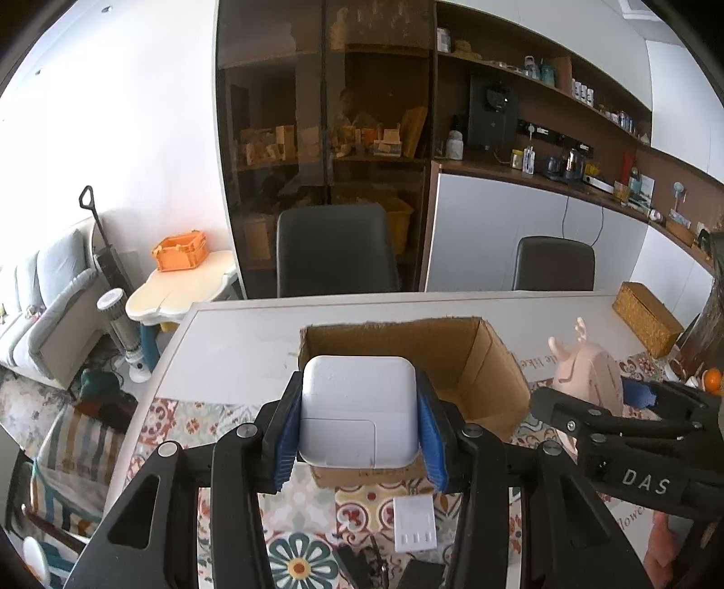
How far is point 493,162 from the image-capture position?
112.8cm

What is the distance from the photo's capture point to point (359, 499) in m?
0.289

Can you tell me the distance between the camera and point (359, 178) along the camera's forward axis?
1075 millimetres

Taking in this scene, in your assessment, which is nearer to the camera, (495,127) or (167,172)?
(495,127)

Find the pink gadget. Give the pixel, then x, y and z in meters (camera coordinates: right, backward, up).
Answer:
[588,376], at (0.122, -0.107, -0.037)

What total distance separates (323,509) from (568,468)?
0.321 m

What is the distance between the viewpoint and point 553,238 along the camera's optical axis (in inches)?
26.32

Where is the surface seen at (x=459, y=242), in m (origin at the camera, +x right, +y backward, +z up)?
(0.403, -1.051, 0.265)

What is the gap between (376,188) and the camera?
43.81 inches

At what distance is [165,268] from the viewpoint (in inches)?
49.89

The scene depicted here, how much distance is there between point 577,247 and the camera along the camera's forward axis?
0.661m

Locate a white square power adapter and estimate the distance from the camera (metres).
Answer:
(358, 410), 0.093 metres

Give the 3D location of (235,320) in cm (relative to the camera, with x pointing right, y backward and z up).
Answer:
(-27.4, -57.2, -2.8)

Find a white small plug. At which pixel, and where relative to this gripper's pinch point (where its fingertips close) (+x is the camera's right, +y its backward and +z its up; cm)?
(414, 523), offset (6.5, -11.6, -21.5)

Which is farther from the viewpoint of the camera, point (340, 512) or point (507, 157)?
point (507, 157)

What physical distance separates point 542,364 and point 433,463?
0.521m

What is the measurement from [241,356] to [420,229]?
0.934m

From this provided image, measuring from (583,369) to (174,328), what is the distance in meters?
1.457

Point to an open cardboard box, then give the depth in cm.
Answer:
(493, 358), 31.7 cm

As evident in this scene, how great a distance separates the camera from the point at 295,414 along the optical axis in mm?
88

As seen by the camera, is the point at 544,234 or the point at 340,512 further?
the point at 544,234
